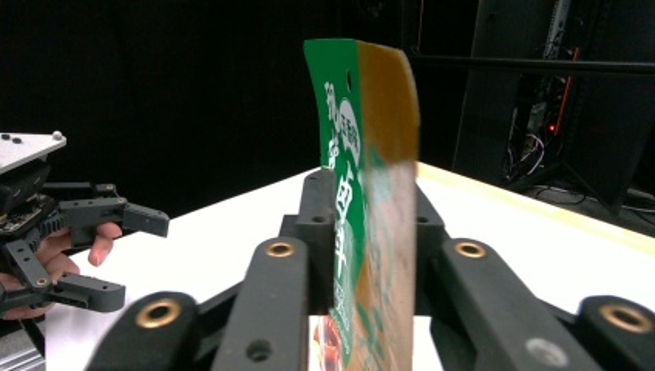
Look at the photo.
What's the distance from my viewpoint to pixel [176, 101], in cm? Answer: 105.8
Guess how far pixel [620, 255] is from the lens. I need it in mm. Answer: 344
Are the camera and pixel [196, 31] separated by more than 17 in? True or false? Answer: True.
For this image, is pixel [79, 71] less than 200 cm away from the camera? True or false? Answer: True.
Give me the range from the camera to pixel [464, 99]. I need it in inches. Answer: 51.6
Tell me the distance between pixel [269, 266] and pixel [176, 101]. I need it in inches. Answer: 44.5
